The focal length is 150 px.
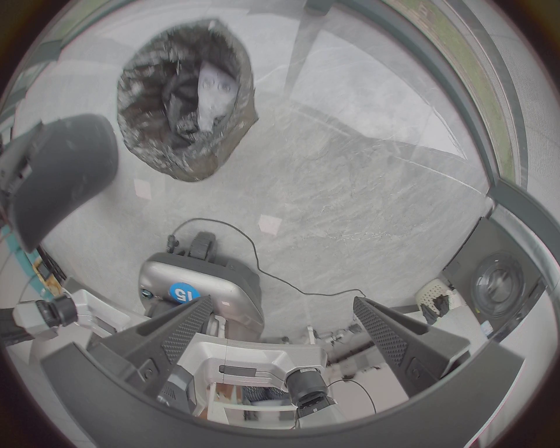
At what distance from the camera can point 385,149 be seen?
0.383 metres

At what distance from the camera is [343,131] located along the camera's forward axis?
1.187 feet

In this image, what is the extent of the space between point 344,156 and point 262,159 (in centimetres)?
24.3

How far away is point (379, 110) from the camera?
1.039 feet

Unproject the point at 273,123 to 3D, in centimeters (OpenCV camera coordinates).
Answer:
(-1.5, -26.4, 35.2)

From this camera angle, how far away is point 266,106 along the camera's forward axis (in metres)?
0.324

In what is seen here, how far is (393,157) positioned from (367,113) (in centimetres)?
17.0

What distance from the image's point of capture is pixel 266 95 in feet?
1.008

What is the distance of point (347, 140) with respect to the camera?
0.376 meters

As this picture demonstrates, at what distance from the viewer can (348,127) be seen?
0.354 m

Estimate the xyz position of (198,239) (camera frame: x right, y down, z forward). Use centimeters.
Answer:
(-28.7, 5.4, 49.5)

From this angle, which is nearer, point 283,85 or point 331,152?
point 283,85

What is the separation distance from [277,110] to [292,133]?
72 mm

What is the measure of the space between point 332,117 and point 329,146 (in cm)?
8.3

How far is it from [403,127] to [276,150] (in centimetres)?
41.4

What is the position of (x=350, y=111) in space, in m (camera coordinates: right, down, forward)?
(0.195, -0.308, 0.327)

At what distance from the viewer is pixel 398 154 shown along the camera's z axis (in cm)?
38.9

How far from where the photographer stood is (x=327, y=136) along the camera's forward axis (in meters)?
0.373

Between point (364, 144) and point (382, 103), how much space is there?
13.8cm
